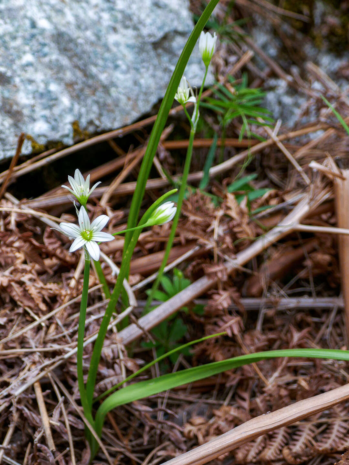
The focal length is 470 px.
Give the depth of the wild garlic plant at (184,100) relative to the camera. In cm, please.

Around 18.5 centimeters.

Is the white flower cluster at (95,228) nearer to the camera than the green flower stem at (179,200), or the other way round?

The white flower cluster.

The length of the white flower cluster at (95,228) is what? In cm, please.

Around 3.7 centimeters.

Let's figure out how wide the flower bud at (207,46) is. In cm, please.

Around 0.6 centimeters.

Length of the flower bud at (207,46)? In cm, please.

Around 1.3 centimeters.

